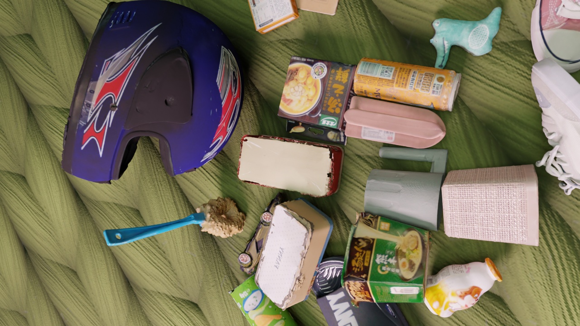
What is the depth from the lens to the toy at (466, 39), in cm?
59.6
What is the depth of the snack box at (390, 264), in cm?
59.0
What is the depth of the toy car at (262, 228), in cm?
72.4
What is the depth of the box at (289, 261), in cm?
67.3
